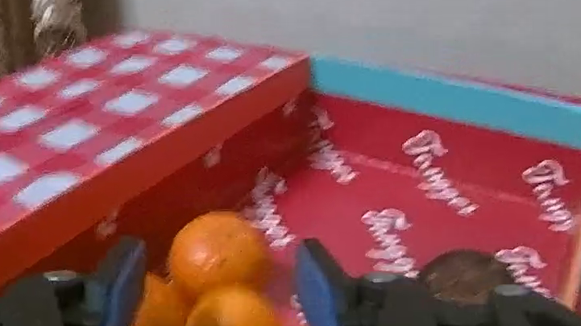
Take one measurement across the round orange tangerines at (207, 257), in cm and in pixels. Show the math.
Physical size ≈ 3.9 cm
Edge pixels: (167, 265), (268, 245)
Size in the image = √((268 - 167)² + (265 - 245)²) = 103 px
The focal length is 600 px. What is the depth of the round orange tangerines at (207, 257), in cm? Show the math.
Depth = focal length · physical size / size in the image = 600 · 3.9 / 103 = 22.7 cm
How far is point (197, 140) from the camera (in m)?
0.268
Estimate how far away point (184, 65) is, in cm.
50.8
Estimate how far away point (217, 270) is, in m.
0.211
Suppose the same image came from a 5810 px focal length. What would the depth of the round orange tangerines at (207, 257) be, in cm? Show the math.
Depth = focal length · physical size / size in the image = 5810 · 3.9 / 103 = 220.0 cm
